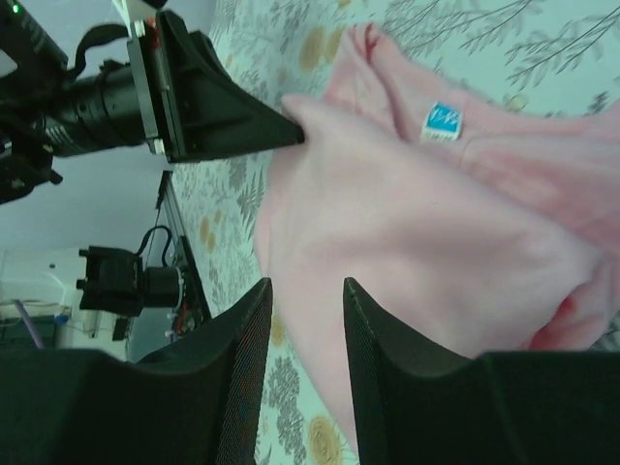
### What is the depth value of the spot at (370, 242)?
8.3 inches.

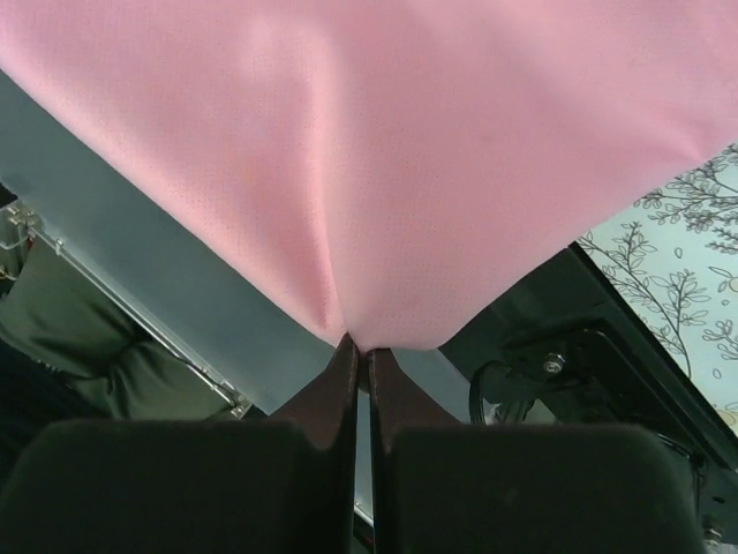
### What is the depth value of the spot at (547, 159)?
6.3 inches.

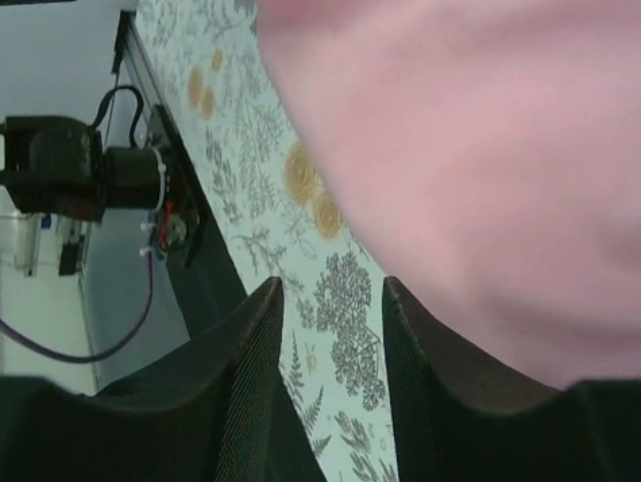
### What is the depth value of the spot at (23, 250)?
55.2 inches.

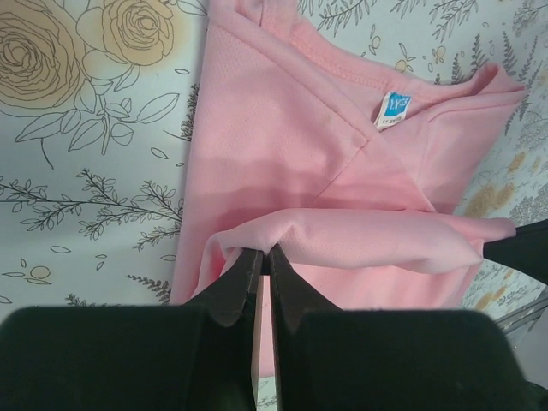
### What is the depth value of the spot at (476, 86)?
9.1 inches.

